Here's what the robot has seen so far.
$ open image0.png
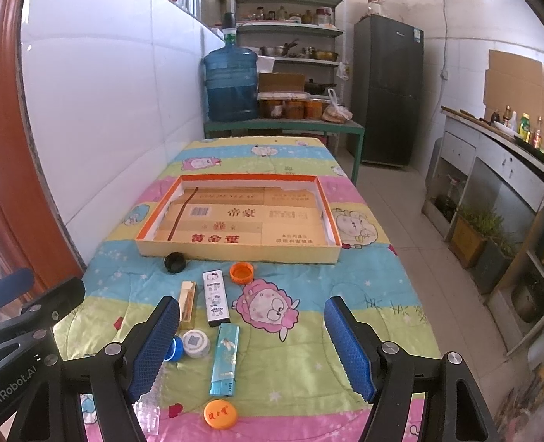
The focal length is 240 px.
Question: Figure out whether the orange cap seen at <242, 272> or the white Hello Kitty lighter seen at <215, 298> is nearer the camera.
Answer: white Hello Kitty lighter

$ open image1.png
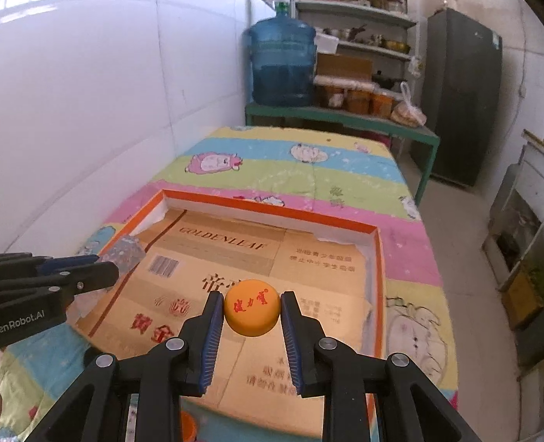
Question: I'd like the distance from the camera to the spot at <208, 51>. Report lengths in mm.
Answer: 532

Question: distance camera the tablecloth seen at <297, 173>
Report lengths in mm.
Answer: 436

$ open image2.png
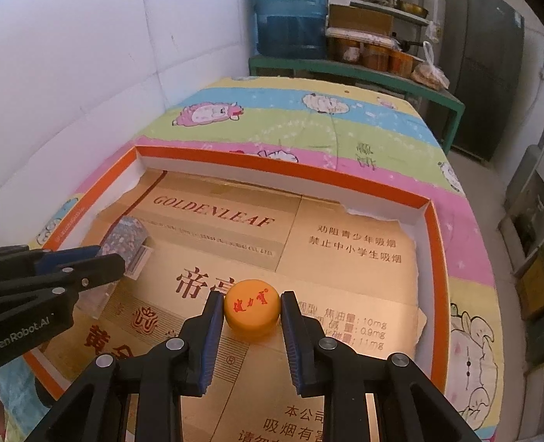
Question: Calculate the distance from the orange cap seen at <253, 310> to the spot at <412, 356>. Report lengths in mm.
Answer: 108

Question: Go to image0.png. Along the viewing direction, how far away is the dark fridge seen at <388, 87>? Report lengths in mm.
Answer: 1692

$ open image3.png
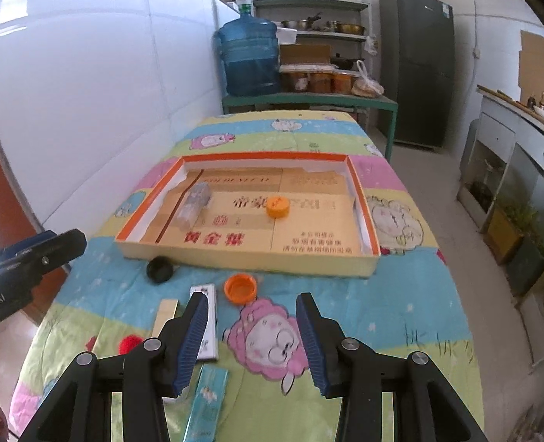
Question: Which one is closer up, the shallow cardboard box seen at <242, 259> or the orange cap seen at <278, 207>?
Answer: shallow cardboard box

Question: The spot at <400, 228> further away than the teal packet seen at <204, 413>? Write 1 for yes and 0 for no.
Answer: 1

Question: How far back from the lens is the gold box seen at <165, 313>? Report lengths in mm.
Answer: 190

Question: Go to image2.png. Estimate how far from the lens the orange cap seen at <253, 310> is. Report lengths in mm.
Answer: 110

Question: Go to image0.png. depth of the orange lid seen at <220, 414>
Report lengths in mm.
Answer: 154

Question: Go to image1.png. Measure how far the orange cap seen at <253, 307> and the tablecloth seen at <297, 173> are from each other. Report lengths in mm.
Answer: 353

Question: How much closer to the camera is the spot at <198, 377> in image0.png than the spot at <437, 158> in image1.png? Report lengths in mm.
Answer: 1359

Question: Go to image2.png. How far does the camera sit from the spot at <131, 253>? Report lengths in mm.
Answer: 153

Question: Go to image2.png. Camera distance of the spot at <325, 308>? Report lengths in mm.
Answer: 138

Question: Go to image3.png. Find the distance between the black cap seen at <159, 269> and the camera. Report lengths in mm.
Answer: 237

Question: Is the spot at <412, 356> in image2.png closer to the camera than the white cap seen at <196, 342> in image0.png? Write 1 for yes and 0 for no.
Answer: 1

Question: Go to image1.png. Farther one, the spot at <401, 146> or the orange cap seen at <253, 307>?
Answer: spot at <401, 146>

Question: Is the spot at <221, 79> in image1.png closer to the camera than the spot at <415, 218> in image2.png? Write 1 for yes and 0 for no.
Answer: 0

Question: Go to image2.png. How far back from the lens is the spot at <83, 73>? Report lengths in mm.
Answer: 202

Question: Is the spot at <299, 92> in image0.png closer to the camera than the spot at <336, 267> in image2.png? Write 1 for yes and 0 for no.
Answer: 0

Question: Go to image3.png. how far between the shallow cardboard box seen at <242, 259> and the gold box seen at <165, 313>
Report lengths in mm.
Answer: 91

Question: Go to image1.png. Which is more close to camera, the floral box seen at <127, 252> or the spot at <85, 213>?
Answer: floral box seen at <127, 252>

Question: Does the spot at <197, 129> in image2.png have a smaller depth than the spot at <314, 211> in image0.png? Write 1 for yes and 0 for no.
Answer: 1

